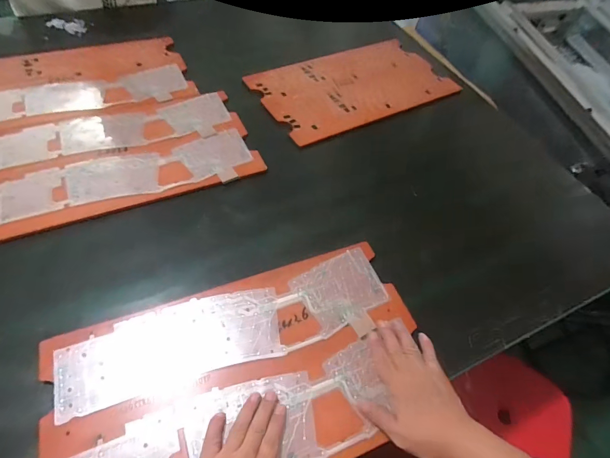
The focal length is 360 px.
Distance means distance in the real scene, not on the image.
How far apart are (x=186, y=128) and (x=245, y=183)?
0.605ft

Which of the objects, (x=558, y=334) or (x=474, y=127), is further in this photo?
(x=558, y=334)

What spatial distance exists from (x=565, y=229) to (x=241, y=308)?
53.1cm

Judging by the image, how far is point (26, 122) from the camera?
0.654 metres

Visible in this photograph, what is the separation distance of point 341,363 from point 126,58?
0.788 metres

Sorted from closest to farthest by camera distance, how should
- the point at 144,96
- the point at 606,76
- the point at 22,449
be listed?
1. the point at 22,449
2. the point at 144,96
3. the point at 606,76

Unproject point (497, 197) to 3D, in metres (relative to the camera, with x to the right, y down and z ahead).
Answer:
(0.350, -0.058, 0.646)

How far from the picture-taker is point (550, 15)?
45.67 inches

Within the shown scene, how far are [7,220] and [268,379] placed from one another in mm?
463

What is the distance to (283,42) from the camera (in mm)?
1286

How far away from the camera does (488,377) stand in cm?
76.5

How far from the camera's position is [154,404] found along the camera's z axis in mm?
416

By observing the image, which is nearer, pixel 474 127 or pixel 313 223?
pixel 313 223

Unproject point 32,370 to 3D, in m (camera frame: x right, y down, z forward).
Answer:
(-0.323, 0.168, 0.422)

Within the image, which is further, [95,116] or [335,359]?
[95,116]

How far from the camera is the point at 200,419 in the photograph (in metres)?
0.411

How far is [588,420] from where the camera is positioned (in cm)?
105.4

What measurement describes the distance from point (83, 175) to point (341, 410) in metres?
0.544

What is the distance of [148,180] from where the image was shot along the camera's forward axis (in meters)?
0.611

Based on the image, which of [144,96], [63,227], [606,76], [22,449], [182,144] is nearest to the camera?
[22,449]

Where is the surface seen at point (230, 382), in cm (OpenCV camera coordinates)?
(-9.1, 18.9, 43.6)

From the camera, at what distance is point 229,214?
57.9 cm

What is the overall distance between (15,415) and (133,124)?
19.69 inches
